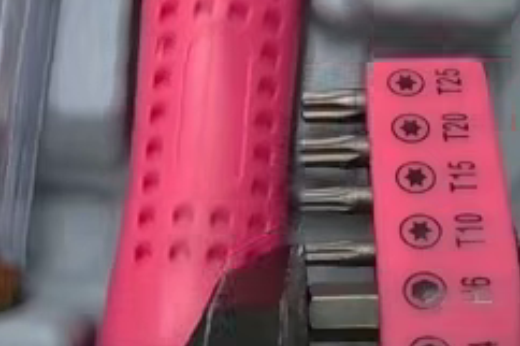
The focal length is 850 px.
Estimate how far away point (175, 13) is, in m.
0.104
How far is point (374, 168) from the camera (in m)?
0.100
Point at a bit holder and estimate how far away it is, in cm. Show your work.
Location: (439, 190)
Edges: (375, 246), (515, 239)
Size in the image = √((515 - 375)² + (246 - 239)²) = 140 px
Actual size ≈ 1.5 cm
Distance from the camera = focal length × actual size / size in the image = 850 × 1.5 / 140 = 9.1 cm
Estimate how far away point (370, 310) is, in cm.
9.3
